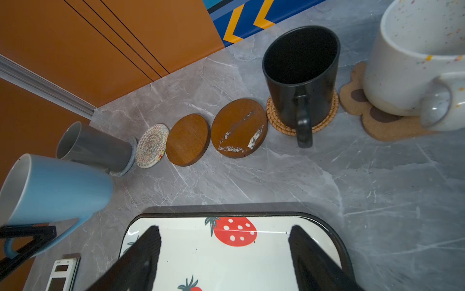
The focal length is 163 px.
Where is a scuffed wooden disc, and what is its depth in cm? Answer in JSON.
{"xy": [239, 128], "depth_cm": 29.1}
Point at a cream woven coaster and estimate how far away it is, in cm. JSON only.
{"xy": [152, 146], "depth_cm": 38.7}
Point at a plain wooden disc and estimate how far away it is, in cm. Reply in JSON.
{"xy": [188, 139], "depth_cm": 33.6}
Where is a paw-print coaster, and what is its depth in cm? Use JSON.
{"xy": [357, 101], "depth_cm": 22.7}
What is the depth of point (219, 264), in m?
0.229
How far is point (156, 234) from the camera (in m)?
0.089
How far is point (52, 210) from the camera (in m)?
0.202
